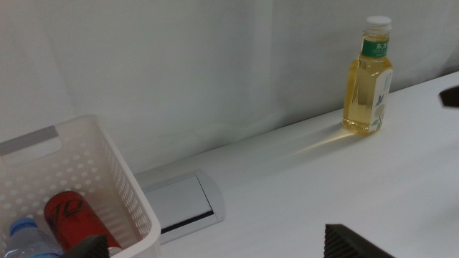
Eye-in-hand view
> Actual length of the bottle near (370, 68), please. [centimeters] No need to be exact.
~20 cm
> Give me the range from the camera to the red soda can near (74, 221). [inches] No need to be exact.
~16 in
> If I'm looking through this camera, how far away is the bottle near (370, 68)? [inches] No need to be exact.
~20 in
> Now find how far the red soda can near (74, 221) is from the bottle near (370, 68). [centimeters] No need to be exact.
~47 cm
